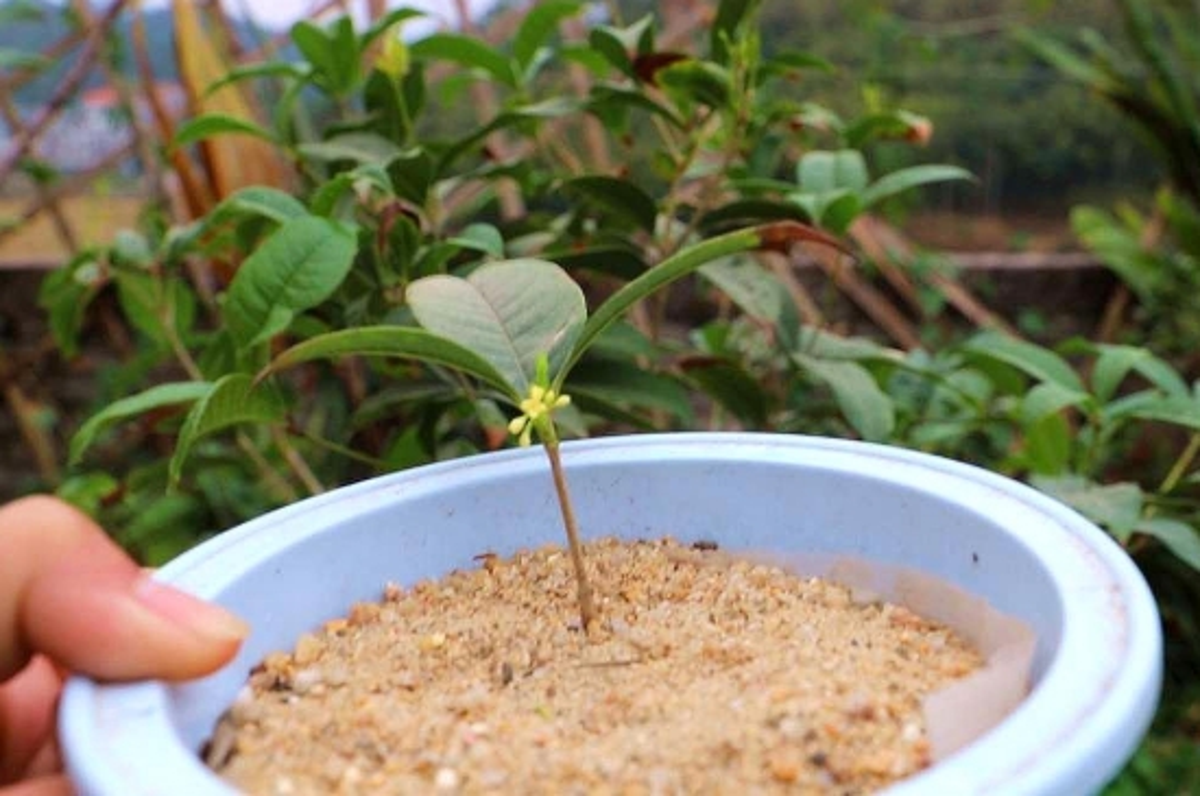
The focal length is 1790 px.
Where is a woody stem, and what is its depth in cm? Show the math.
Pixel: (572, 535)
Endpoints: (550, 439), (590, 629)
Span in the image = sqrt((590 - 550)**2 + (629 - 439)**2) = 194 px
Real span ~ 2.8 cm
Distance from the camera = focal length * real span / span in the image = 1790 * 2.8 / 194 = 25.8 cm
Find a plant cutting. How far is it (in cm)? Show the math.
Pixel: (526, 341)
Endpoints: (265, 376), (836, 245)
Span in the image = sqrt((836 - 265)**2 + (376 - 245)**2) = 586 px
Real span ~ 8.6 cm
Distance from the camera = focal length * real span / span in the image = 1790 * 8.6 / 586 = 26.3 cm
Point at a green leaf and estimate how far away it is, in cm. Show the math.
Pixel: (688, 267)
Endpoints: (555, 384), (817, 230)
Span in the image = sqrt((817 - 555)**2 + (384 - 230)**2) = 304 px
Real span ~ 4.2 cm
Distance from the camera = focal length * real span / span in the image = 1790 * 4.2 / 304 = 24.7 cm
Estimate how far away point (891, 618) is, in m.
0.26
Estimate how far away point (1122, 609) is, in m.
0.22
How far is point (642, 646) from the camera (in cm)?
25.5
